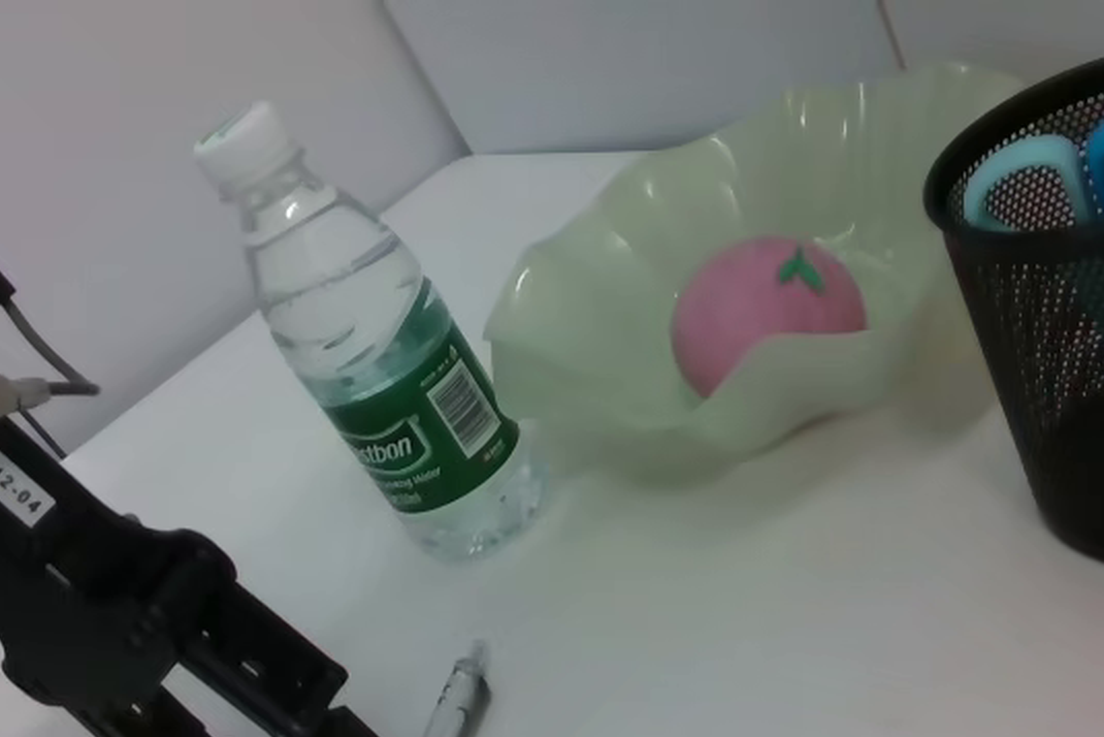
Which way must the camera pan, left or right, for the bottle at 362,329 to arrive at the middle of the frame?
left

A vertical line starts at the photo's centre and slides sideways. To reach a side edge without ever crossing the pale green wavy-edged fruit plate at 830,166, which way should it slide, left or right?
left

